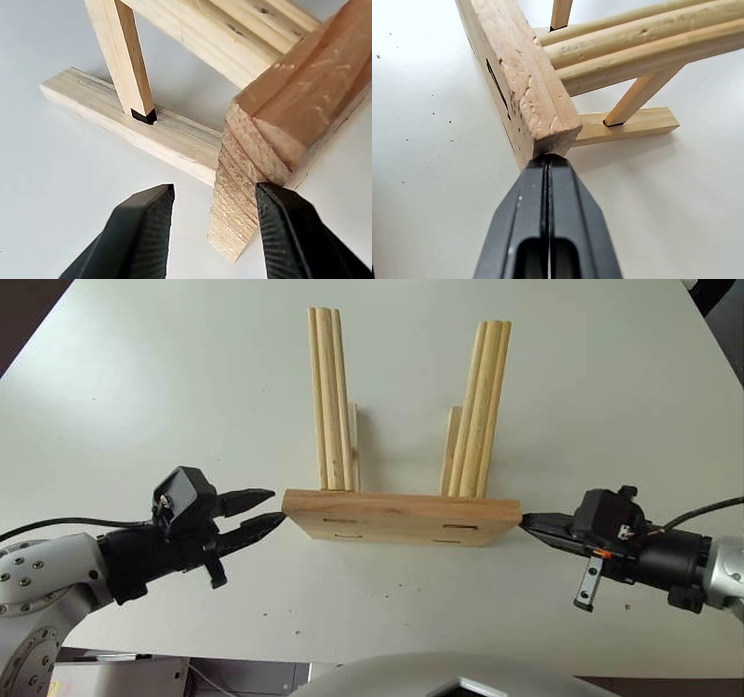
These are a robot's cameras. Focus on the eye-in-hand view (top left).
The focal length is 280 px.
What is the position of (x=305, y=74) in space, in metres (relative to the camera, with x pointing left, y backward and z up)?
(-0.035, -0.084, 0.019)

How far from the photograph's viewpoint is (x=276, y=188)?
0.08 metres

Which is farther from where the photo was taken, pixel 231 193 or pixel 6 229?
pixel 6 229

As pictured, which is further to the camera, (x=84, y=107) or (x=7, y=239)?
(x=84, y=107)

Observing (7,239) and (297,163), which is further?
(7,239)

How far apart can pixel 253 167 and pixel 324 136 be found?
24 mm

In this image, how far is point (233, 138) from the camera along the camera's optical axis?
0.09 metres

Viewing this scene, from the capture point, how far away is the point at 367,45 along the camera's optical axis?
88 millimetres

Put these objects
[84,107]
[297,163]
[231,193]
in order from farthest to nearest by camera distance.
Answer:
[84,107]
[231,193]
[297,163]

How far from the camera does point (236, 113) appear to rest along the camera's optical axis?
83mm

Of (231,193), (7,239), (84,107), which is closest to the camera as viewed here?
(231,193)

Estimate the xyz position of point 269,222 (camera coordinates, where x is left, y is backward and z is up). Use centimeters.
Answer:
(-2.4, -7.7, -2.4)

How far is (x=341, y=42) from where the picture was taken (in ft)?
0.29

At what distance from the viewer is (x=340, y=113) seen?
7.8 centimetres

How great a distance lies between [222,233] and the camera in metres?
0.16

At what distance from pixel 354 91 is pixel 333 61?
0.038 feet

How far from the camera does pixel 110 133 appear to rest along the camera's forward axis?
265 mm

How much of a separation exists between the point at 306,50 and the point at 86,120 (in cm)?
23.0

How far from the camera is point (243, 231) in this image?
13.0 centimetres

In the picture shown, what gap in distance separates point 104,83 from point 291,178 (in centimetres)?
23.6

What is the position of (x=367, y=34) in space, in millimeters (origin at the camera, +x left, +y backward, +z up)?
(-57, -90, 33)

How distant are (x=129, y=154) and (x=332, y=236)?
205 mm

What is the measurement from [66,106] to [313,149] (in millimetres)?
257
